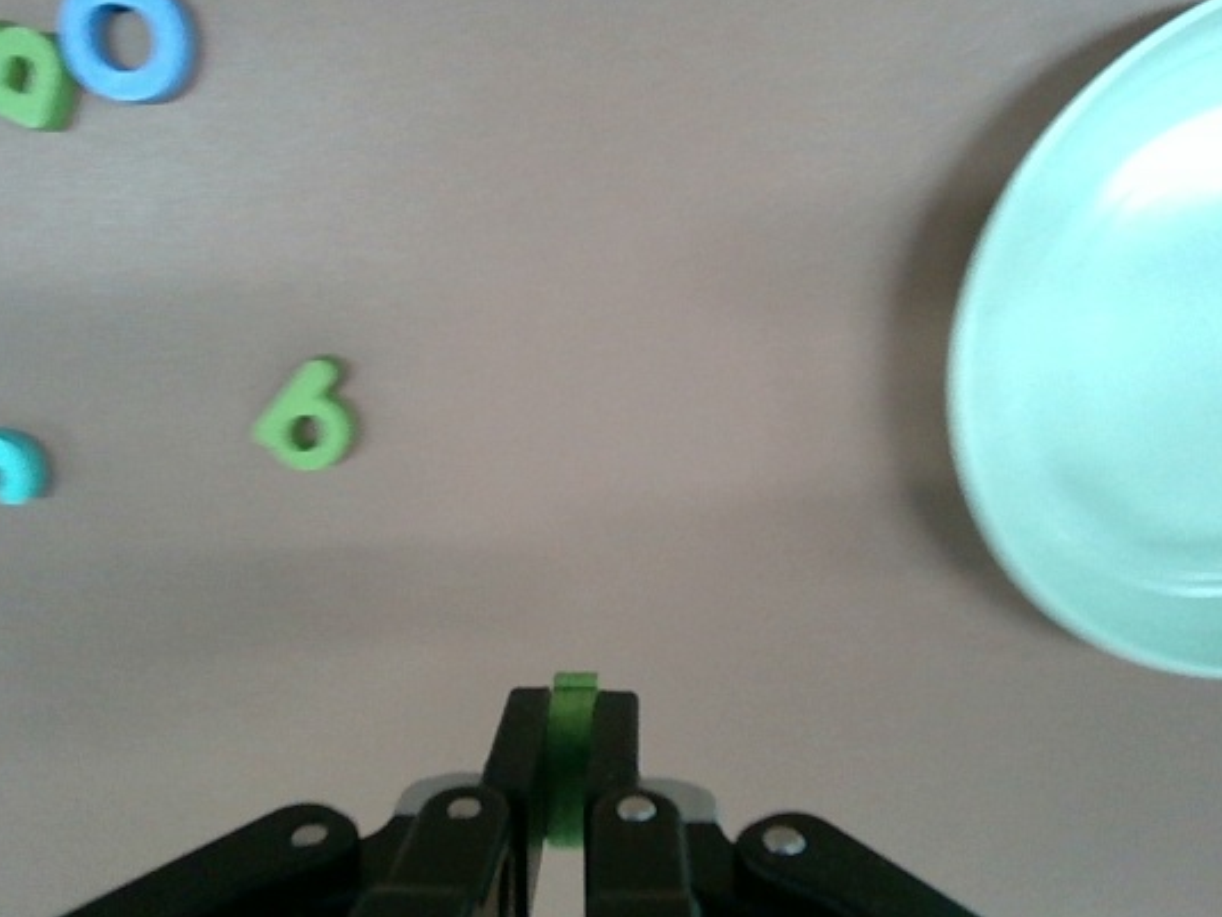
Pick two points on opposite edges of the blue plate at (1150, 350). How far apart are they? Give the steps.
Real span ≈ 16.6 cm
Edges: (1149, 37), (1149, 664)
Span in pixels = 664 - 37 = 627 px
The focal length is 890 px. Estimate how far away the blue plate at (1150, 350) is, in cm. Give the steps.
Depth = focal length × real span / span in pixels = 890 × 16.6 / 627 = 23.6 cm
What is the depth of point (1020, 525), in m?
0.25
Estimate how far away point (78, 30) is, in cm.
22.6
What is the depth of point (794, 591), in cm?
28.6
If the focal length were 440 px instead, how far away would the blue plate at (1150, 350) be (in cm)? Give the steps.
Depth = focal length × real span / span in pixels = 440 × 16.6 / 627 = 11.6 cm
